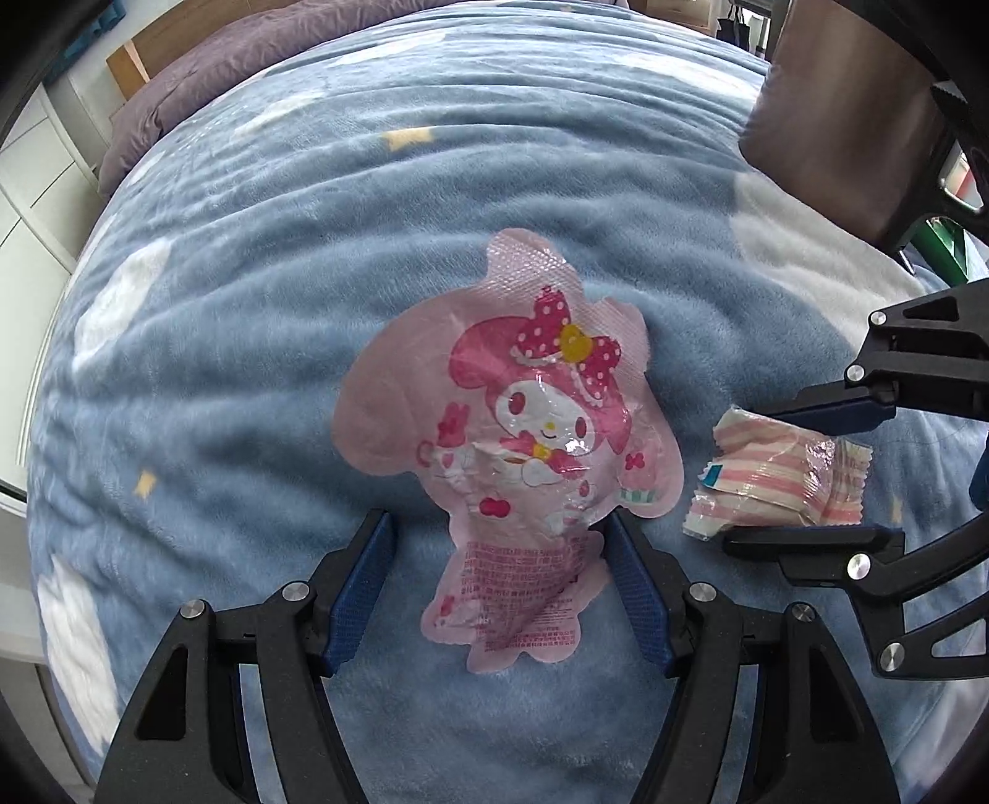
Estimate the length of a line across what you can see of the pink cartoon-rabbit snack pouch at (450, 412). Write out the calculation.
Actual size ≈ 7.6 cm
Endpoints: (364, 349), (596, 521)
Size in the image = √((596 - 364)² + (521 - 349)²) = 289 px
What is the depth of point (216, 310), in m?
0.14
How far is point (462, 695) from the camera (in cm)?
8.9
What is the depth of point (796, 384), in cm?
10.8
